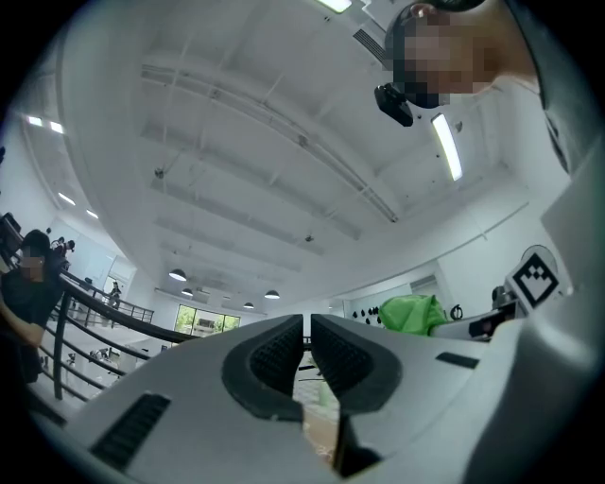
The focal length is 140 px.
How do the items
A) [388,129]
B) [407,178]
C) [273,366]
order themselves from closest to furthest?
[273,366]
[388,129]
[407,178]

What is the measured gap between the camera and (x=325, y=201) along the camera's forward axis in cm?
314.5

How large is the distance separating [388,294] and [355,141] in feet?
16.829

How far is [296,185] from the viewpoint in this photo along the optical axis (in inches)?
110.41

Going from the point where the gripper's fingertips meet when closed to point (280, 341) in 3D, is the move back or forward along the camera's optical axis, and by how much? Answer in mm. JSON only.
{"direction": "back", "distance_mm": 38}

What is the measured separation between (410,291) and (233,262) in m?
6.423

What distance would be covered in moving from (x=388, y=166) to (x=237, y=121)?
105.28 inches

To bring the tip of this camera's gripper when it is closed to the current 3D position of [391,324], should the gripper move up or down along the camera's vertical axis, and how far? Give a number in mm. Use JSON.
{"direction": "down", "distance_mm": 69}

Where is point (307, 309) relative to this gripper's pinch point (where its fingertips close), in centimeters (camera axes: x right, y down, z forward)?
(12.2, 256.5, 513.2)

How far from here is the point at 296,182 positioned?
2750 mm

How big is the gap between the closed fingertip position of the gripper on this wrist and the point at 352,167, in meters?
2.627

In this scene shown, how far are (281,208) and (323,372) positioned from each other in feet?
11.155

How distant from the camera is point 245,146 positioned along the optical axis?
2067mm

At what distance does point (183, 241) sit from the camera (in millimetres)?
3783

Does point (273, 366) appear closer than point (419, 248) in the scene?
Yes

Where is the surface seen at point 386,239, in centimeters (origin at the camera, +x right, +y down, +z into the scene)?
(218.7, -7.9, 350.4)

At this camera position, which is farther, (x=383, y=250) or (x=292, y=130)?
(x=383, y=250)

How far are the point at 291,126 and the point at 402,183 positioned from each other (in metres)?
2.449

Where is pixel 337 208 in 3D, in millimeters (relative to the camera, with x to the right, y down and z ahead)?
(767, -805, 3249)

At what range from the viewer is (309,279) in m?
5.154

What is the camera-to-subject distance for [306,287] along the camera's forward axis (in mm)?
5103

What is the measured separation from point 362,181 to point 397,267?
2.229 metres

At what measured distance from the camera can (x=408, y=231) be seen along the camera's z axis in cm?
308.1

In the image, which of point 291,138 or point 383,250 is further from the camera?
point 383,250

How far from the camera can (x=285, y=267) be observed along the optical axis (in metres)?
5.095

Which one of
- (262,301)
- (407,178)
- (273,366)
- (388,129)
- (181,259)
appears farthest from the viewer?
(262,301)

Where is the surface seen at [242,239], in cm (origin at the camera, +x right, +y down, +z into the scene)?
(-185.5, -8.9, 406.6)
